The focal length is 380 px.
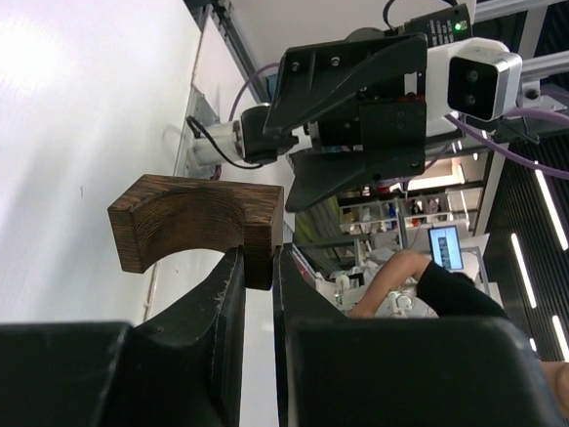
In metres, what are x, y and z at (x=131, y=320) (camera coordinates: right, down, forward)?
(-0.180, 0.124, 0.444)

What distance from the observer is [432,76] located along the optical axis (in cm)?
29.1

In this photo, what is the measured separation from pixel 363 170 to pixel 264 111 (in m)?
0.31

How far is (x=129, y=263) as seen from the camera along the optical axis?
0.14 metres

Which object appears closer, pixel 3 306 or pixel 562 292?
pixel 3 306

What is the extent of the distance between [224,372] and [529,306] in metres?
5.16

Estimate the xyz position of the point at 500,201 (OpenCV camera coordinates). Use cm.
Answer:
(264.1, -14.5, 470.4)

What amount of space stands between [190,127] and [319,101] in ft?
1.30

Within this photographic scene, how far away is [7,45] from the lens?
0.33 meters

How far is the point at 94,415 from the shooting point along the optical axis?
0.115 ft

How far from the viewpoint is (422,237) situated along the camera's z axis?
3.48 meters

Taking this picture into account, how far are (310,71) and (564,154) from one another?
4.30m

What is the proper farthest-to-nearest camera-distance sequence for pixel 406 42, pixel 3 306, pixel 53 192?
pixel 53 192, pixel 3 306, pixel 406 42

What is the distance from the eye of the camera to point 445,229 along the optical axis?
309.4cm

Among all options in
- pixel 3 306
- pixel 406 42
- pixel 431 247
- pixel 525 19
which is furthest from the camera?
pixel 525 19

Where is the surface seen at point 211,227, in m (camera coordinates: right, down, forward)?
(-0.029, 0.005, 0.153)

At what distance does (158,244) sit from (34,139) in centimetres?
28.6

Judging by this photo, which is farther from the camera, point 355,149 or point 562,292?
point 562,292

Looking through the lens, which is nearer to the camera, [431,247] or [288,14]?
[288,14]

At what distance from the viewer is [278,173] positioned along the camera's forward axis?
1092mm

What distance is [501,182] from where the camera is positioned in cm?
465.9

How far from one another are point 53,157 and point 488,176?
4.88 m

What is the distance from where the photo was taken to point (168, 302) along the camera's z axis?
1.691ft
